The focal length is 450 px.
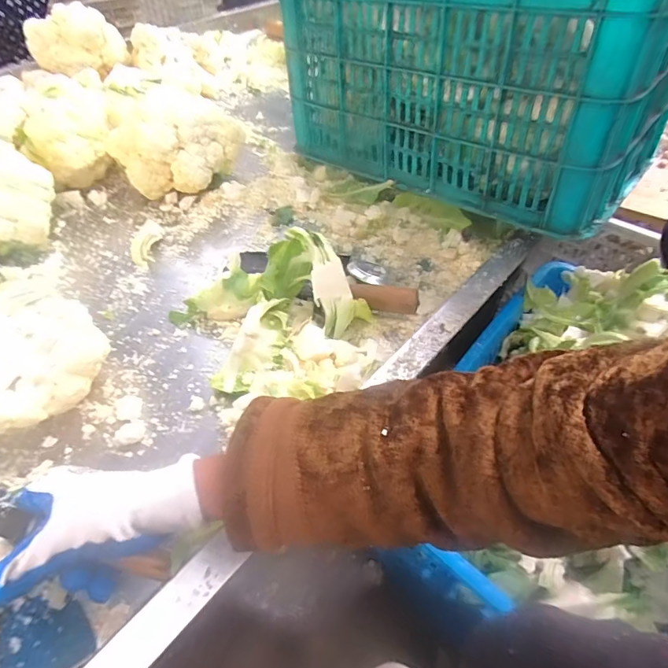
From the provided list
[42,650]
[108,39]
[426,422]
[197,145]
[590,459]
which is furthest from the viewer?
[108,39]

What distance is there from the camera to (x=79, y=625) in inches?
14.02

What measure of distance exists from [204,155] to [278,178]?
12.7 centimetres

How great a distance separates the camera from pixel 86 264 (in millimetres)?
627

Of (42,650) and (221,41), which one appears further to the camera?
(221,41)

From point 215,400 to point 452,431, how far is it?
276 millimetres

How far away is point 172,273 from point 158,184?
163 millimetres

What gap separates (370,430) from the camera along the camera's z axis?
0.31 meters

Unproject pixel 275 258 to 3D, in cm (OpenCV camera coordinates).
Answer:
(-7.1, -9.2, 53.8)

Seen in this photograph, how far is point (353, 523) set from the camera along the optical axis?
30.4 cm

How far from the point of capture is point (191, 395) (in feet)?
1.59

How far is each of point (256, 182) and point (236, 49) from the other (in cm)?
66.2

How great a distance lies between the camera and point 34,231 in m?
0.61

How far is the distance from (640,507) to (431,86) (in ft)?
1.68

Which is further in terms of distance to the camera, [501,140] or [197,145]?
[197,145]

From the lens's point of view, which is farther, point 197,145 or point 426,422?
point 197,145

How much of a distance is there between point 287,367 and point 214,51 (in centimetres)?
97.1

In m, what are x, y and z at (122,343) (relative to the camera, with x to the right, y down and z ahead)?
(-0.251, 0.010, 0.534)

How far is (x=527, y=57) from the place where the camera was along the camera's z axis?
17.99 inches

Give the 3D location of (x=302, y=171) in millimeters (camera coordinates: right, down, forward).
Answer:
(-53, -270, 733)

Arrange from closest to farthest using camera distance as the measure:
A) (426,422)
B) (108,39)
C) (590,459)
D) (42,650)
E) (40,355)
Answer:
(590,459), (426,422), (42,650), (40,355), (108,39)

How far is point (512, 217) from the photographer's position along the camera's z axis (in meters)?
0.57

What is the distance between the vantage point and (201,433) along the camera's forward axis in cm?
45.6
